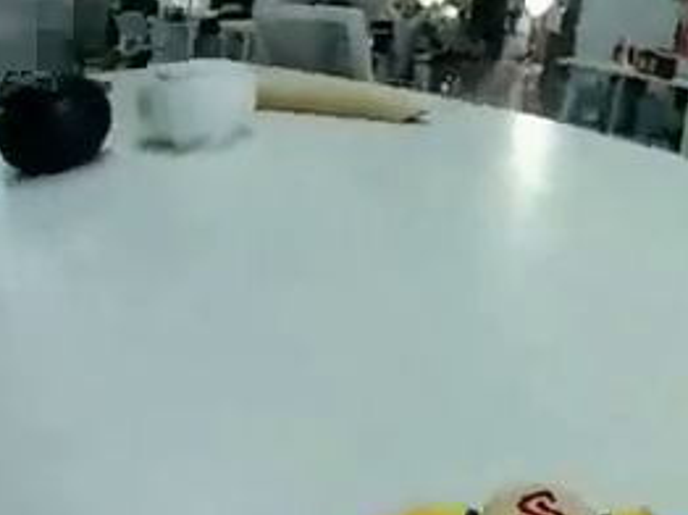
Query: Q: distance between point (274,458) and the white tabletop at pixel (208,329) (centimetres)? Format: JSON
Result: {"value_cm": 9.6}
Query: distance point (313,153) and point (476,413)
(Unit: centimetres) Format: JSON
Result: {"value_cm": 41.3}
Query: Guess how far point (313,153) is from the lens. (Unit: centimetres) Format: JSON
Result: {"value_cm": 58.1}
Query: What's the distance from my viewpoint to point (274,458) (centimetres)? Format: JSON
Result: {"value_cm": 19.5}
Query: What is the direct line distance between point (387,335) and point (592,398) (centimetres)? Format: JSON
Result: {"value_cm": 10.1}
